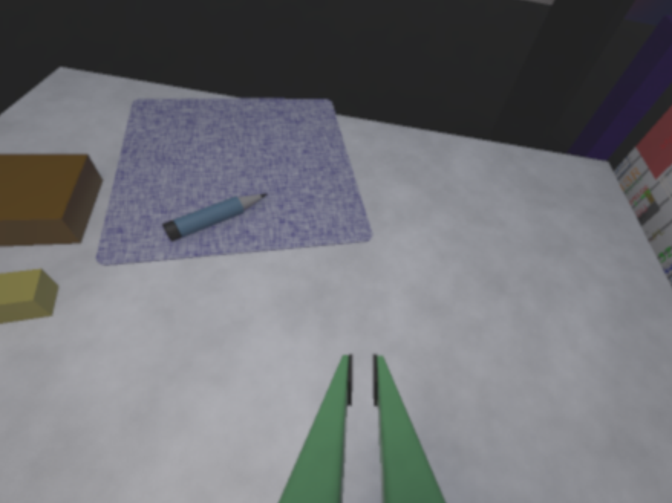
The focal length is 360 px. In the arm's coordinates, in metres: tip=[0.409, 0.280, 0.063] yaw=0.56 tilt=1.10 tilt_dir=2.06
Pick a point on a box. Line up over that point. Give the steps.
Box: at (31, 197)
Going straight down, the gripper lands at: (336, 435)
Offset right in the picture ≈ -0.268 m
Offset up in the picture ≈ 0.171 m
Picture right, in the arm's axes = (cos(yaw), sin(yaw)) = (cos(0.56), sin(0.56)) = (0.847, 0.531)
Picture up, in the arm's axes = (-sin(yaw), cos(yaw)) = (-0.531, 0.847)
Move = offset right × picture right + offset up × picture up = -0.268 × (0.847, 0.531) + 0.171 × (-0.531, 0.847) = (-0.318, 0.003) m
Goal = tip + move = (0.409, 0.280) + (-0.318, 0.003) = (0.091, 0.283) m
Length of the move = √((-0.318)² + 0.003²) = 0.318 m
Lined up before moving (within 0.02 m)? 0.318 ≥ 0.02, so no
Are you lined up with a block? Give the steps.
Block: at (11, 297)
Going straight down, the gripper lands at: (336, 435)
Offset right in the picture ≈ -0.242 m
Offset up in the picture ≈ 0.081 m
Picture right, in the arm's axes = (cos(yaw), sin(yaw)) = (cos(0.56), sin(0.56)) = (0.847, 0.531)
Picture up, in the arm's axes = (-sin(yaw), cos(yaw)) = (-0.531, 0.847)
Move = offset right × picture right + offset up × picture up = -0.242 × (0.847, 0.531) + 0.081 × (-0.531, 0.847) = (-0.248, -0.060) m
Goal = tip + move = (0.409, 0.280) + (-0.248, -0.060) = (0.161, 0.220) m
Length of the move = √((-0.248)² + (-0.060)²) = 0.255 m
Lined up (within 0.02 m)? 0.255 ≥ 0.02, so no
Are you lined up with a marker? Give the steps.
Marker: at (208, 216)
Going straight down, the gripper lands at: (336, 435)
Offset right in the picture ≈ -0.130 m
Offset up in the picture ≈ 0.183 m
Picture right, in the arm's axes = (cos(yaw), sin(yaw)) = (cos(0.56), sin(0.56)) = (0.847, 0.531)
Picture up, in the arm's axes = (-sin(yaw), cos(yaw)) = (-0.531, 0.847)
Move = offset right × picture right + offset up × picture up = -0.130 × (0.847, 0.531) + 0.183 × (-0.531, 0.847) = (-0.207, 0.086) m
Goal = tip + move = (0.409, 0.280) + (-0.207, 0.086) = (0.202, 0.366) m
Length of the move = √((-0.207)² + 0.086²) = 0.224 m
Lined up (within 0.02 m)? 0.224 ≥ 0.02, so no
